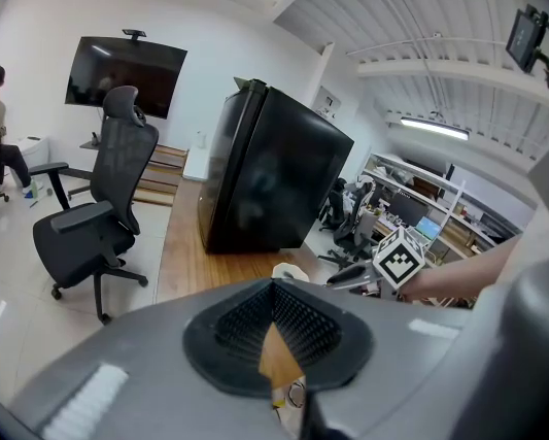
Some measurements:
I need to know if the cup at <289, 272> is closer than 90 centimeters to the camera.
yes

Camera-to-spot at <308, 257> range? Measure in cm. Tell me briefly.
66.5 centimeters from the camera.

If you stretched a string from the cup at <289, 272> straight to the spot at <308, 257>, how long would it be? Measure in cm. Tell me briefly.
Somewhere around 25.3 centimeters.

Compare the depth of the spot at <209, 78> and the spot at <333, 276>; which is closer to the camera? Answer in a sentence.
The spot at <333, 276> is closest.

How much distance separates the camera from the spot at <319, 147>? Measure in cm. Answer in a sentence.
The camera is 40.7 centimeters from the spot at <319, 147>.

Does the spot at <363, 167> or the spot at <321, 248> sit farther from the camera? Tell me briefly.
The spot at <363, 167>.

the spot at <266, 330> further than 7 centimeters from cam
yes

how far is it the spot at <321, 248> to the spot at <266, 330>
Measure in cm. Tell me briefly.
Approximately 234.5 centimeters.

